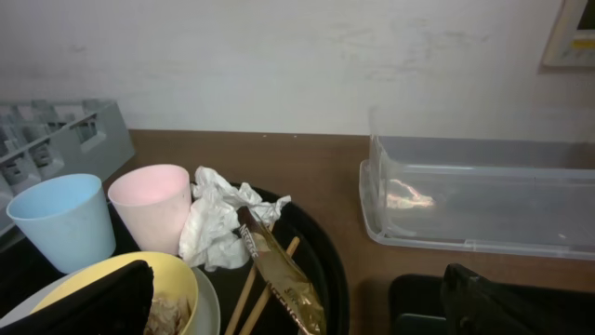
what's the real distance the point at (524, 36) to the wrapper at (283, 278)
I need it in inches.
21.6
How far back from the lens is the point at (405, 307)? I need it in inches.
10.2
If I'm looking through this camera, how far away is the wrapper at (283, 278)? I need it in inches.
10.6
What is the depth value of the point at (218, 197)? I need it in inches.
12.6
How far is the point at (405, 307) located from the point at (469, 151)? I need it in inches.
15.2
